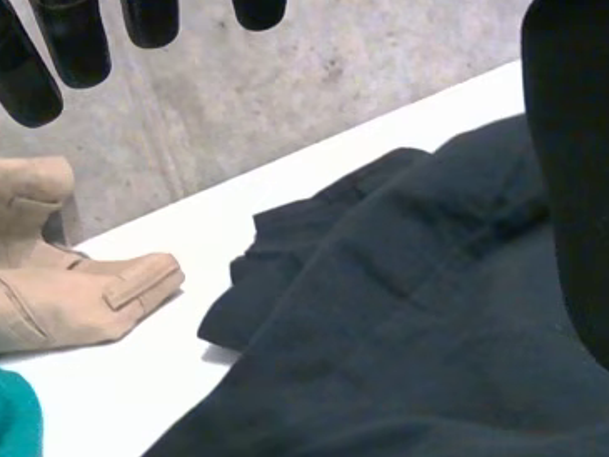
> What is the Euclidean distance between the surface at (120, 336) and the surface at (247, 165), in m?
0.351 m
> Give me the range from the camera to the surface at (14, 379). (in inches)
14.0 in
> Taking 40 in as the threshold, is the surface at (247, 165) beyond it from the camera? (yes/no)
no
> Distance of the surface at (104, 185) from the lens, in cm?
64.4 cm
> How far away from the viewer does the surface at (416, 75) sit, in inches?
31.3 in
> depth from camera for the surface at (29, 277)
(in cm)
41.2 cm
